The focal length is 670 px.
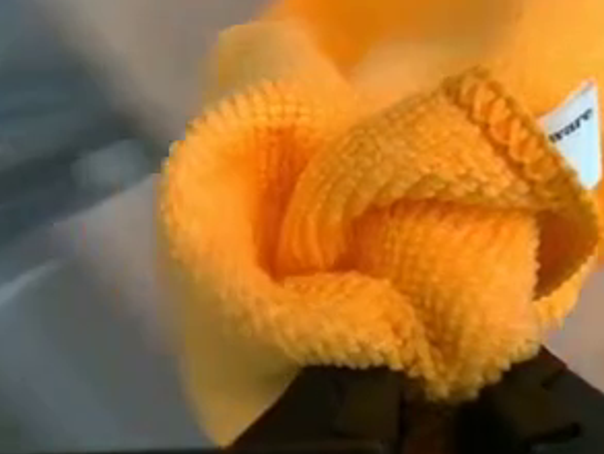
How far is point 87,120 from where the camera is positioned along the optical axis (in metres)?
0.330

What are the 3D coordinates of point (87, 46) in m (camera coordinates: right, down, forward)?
(-0.098, -0.083, 0.314)

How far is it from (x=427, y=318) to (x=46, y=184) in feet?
1.012

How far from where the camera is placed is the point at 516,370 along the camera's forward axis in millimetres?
74

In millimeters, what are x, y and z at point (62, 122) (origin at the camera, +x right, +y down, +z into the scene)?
(-116, -51, 336)

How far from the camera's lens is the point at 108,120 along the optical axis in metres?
0.326

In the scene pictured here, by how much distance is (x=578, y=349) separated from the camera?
28.2 cm

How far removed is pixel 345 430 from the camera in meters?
0.062

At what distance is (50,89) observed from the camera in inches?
13.03

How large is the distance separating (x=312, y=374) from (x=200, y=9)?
0.800 ft

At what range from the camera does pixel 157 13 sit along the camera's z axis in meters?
0.295

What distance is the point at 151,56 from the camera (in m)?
0.304

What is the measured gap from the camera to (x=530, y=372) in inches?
2.88

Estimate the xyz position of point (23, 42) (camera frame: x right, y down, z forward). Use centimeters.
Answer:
(-13.1, -8.8, 32.5)

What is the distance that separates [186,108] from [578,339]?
0.200 m
